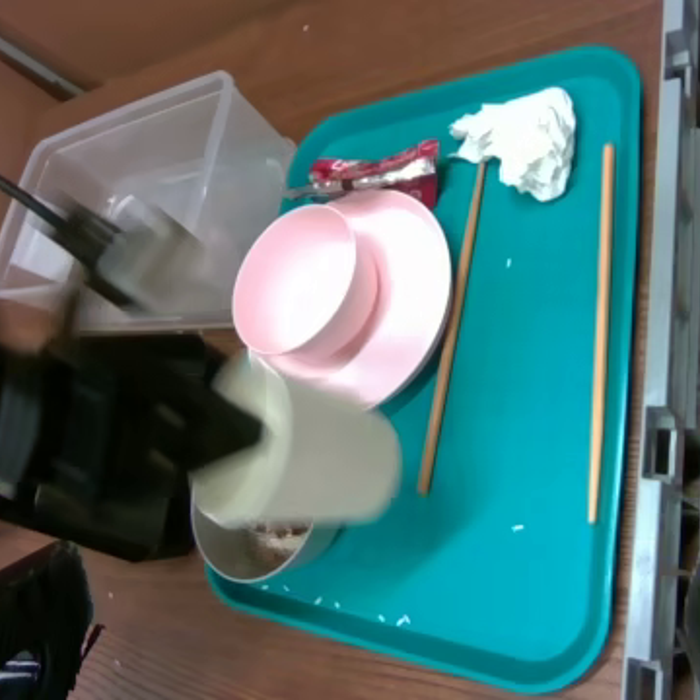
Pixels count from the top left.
Query: After turning the image 90 degrees clockwise, is the white cup below or above the white tissue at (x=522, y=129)?
Result: Above.
Query: Imagine a barrier running down the right edge of the frame. Which would be nearer to it sideways, the white cup or the white tissue?
Result: The white tissue.
